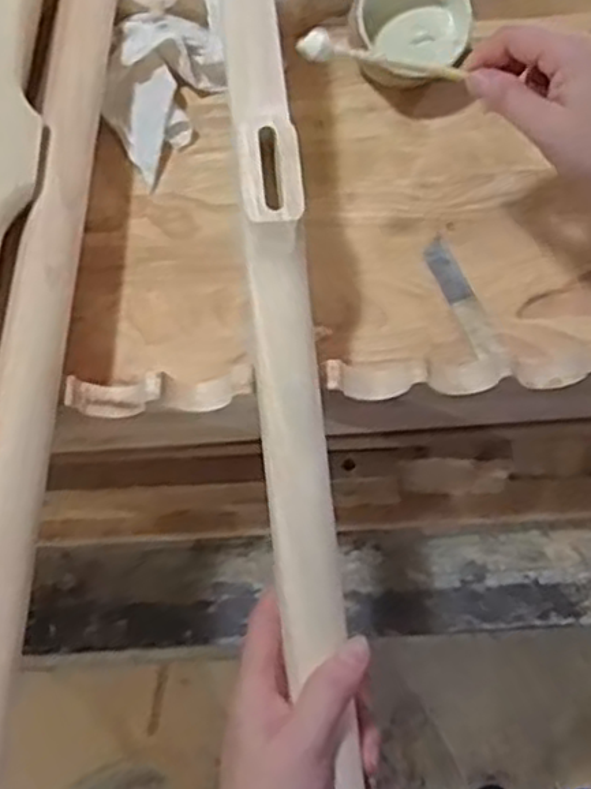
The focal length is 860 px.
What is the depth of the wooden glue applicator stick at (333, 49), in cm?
46.6
